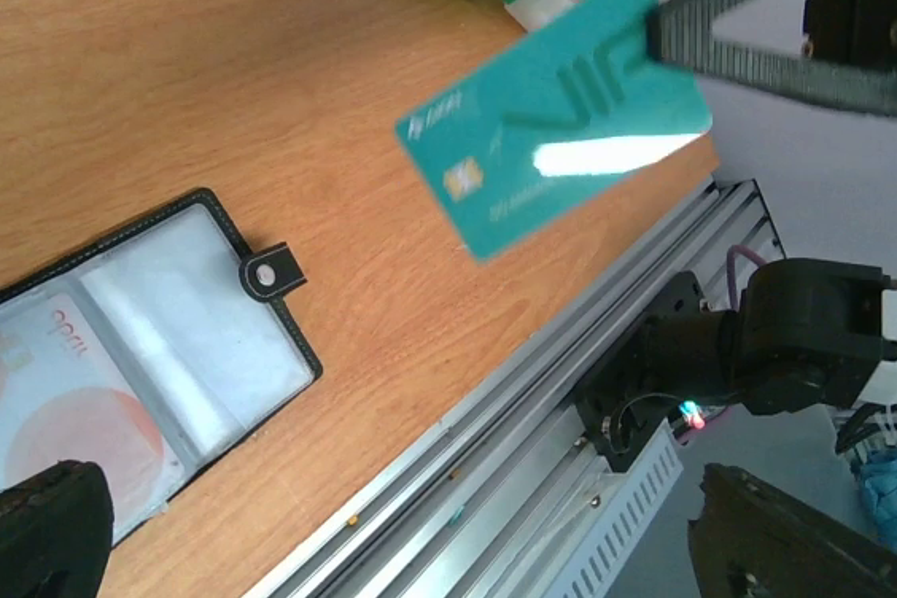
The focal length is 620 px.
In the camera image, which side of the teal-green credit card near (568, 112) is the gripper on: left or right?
Left

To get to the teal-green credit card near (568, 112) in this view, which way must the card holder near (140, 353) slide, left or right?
Right

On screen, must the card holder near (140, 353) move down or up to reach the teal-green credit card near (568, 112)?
Up

